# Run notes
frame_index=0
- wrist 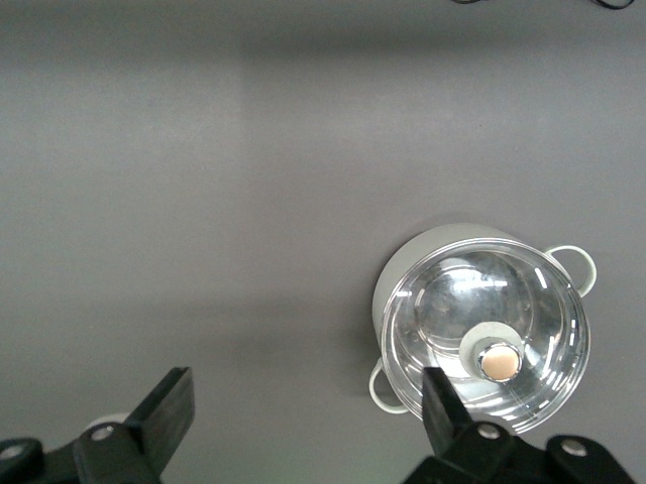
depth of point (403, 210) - 56.7 centimetres
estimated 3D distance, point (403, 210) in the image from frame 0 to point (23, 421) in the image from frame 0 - 72.0 centimetres
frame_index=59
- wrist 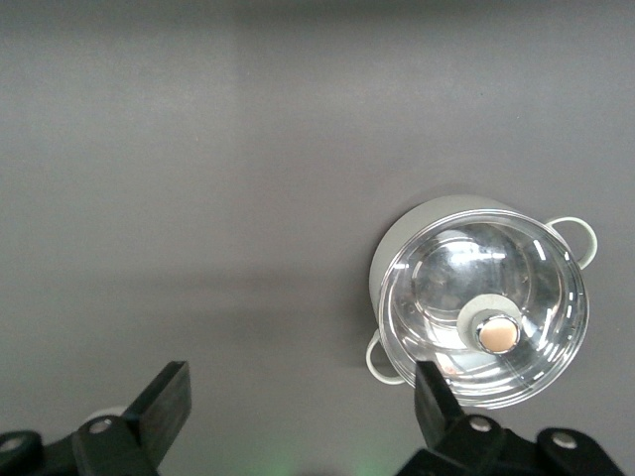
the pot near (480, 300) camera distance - 41.0 centimetres
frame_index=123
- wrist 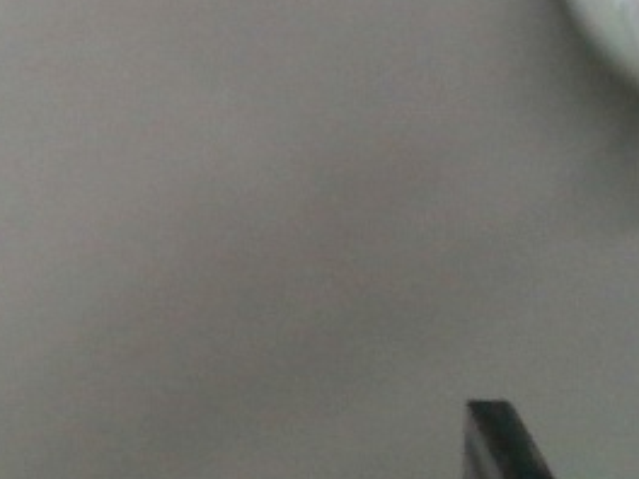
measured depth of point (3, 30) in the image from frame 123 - 55.1 centimetres
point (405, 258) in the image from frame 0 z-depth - 50.2 centimetres
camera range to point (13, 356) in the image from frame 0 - 63.8 centimetres
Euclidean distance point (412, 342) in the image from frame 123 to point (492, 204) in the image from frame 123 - 10.9 centimetres
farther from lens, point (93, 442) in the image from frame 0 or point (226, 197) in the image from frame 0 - point (226, 197) in the image from frame 0
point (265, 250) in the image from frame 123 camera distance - 61.3 centimetres
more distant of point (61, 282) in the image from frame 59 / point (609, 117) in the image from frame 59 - point (61, 282) in the image from frame 59
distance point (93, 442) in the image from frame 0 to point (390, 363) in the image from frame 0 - 40.3 centimetres
